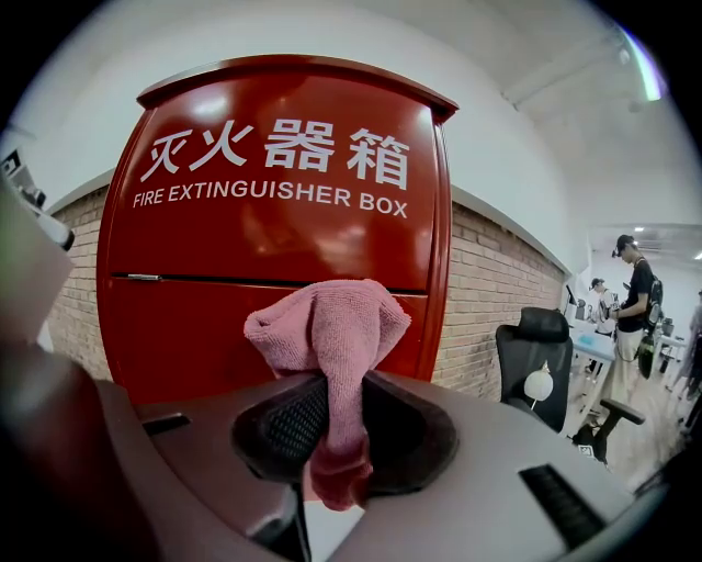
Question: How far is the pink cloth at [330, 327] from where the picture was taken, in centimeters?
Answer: 10 centimeters

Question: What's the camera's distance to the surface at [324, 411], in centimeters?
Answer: 9 centimeters

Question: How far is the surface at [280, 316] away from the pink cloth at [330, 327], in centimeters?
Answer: 3 centimeters

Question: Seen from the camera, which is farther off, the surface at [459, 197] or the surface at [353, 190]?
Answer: The surface at [459, 197]

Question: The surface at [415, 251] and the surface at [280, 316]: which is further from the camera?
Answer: The surface at [415, 251]

